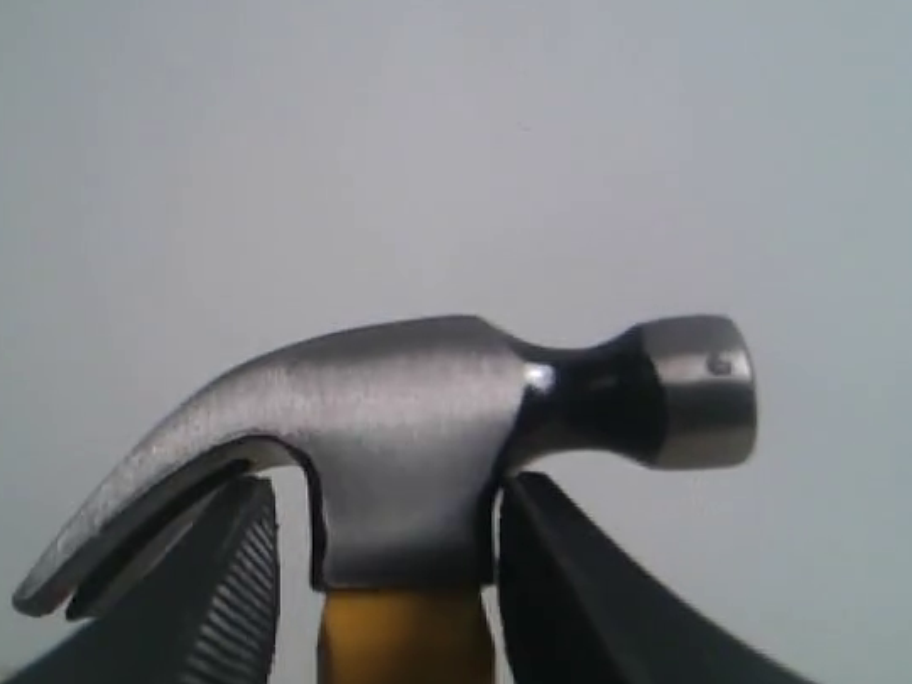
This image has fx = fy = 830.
* **fingertips to the hammer handle:** 2 millimetres to the right, 8 millimetres down and 15 millimetres back
